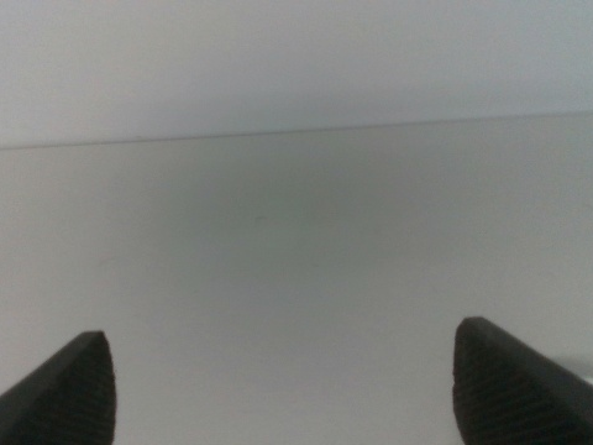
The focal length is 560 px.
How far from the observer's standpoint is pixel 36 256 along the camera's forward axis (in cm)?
51.5

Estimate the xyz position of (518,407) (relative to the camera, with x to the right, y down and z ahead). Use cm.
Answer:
(3.6, 3.0, 9.3)

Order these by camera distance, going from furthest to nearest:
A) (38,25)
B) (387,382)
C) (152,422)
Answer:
(38,25) → (387,382) → (152,422)

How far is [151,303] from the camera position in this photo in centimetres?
48.9

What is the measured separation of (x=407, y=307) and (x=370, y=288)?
3.6cm

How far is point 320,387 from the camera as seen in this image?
1.481ft

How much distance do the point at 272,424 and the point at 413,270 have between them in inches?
7.82

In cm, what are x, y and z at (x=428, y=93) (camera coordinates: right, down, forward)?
(14.3, -14.0, 61.5)

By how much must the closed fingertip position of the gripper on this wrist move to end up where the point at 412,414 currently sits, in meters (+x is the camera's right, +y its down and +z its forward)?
(0.091, 0.122, 0.325)

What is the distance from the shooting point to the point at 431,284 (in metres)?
0.524

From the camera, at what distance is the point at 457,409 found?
119 millimetres

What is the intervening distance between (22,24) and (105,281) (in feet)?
0.783

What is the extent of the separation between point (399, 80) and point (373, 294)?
0.235 meters

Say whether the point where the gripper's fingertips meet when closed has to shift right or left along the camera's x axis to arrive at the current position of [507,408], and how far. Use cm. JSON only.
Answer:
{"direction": "right", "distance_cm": 3.6}

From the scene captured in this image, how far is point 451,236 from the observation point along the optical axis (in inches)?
22.20

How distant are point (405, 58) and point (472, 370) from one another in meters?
0.512

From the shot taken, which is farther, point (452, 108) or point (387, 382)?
point (452, 108)

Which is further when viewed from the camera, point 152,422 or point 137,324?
point 137,324

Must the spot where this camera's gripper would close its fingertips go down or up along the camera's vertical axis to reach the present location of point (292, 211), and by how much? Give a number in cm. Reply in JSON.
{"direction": "up", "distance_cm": 4.0}

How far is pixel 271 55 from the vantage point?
0.550 m

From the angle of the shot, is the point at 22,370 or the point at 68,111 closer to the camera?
the point at 22,370

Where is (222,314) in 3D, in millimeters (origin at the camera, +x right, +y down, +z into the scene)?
(-64, 80, 484)

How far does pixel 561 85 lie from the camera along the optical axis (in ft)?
2.073

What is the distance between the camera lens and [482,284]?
0.529m

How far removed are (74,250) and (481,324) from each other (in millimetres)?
476

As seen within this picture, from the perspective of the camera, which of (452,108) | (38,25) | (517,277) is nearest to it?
(38,25)

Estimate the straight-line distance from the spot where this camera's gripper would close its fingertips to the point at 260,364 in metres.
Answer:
0.352
